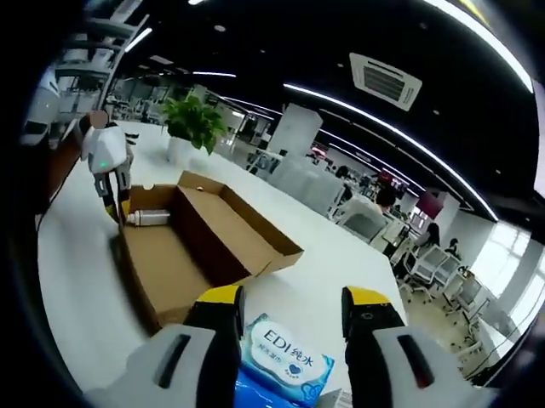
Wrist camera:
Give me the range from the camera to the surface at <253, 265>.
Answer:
27.3 centimetres.
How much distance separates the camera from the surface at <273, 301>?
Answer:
33.1 centimetres.
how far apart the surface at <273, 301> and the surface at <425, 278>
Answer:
292.4 centimetres.
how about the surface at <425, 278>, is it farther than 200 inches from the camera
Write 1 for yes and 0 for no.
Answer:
0
